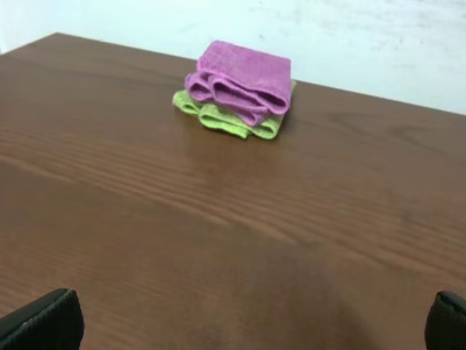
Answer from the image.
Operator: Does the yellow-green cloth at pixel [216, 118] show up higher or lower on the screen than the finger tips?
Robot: In the shot, the yellow-green cloth at pixel [216, 118] appears higher than the finger tips.
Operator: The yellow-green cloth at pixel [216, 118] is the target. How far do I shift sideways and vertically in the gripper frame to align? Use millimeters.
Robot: Go 41 mm to the left and 60 mm down.
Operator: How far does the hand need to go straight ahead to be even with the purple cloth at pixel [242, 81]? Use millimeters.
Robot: The purple cloth at pixel [242, 81]: 351 mm.
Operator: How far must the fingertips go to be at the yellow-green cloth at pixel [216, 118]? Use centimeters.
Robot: Roughly 36.4 cm.
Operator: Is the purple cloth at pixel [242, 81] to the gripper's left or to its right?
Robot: I'd say left.
